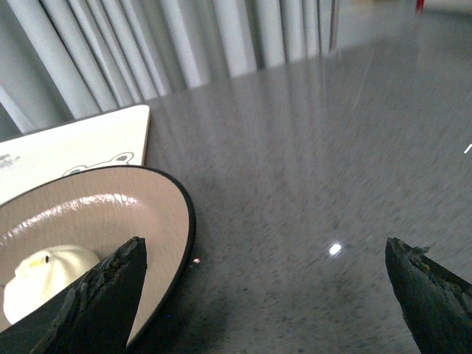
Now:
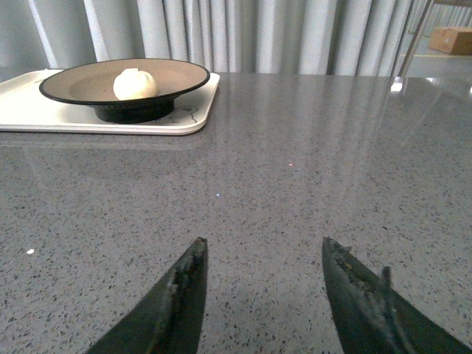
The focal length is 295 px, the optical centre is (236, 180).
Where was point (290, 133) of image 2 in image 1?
[235, 153]
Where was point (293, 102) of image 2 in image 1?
[231, 112]
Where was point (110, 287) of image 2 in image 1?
out of view
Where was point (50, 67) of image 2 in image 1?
out of view
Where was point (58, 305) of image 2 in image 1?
out of view
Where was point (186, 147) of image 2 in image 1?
hidden
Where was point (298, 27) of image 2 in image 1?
[215, 31]
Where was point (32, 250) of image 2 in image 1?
out of view
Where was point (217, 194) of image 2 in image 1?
hidden
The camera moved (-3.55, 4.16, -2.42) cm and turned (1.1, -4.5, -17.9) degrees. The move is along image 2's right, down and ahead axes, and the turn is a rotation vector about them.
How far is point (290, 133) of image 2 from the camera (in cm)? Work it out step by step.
Match in image 1: (235, 153)
Lens distortion: small
Corrected for the turn = (235, 153) rotated by (-1.1, 4.5, 17.9) degrees = (265, 163)
Disparity in y = 163 − 133 = 30 px
Pixels from centre = 163 − 180 = -17 px
Depth = (focal length × move down − pixels from centre × move ahead) ÷ disparity = (295 × 4.16 − (-17) × (-2.42)) ÷ 30 = (1227.2 − 41.14) ÷ 30 = 1186.06 ÷ 30 = 39.5 cm
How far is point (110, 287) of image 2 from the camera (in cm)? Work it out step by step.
Match in image 1: out of view, so can't triangulate
Depth ≈ 18.4 cm
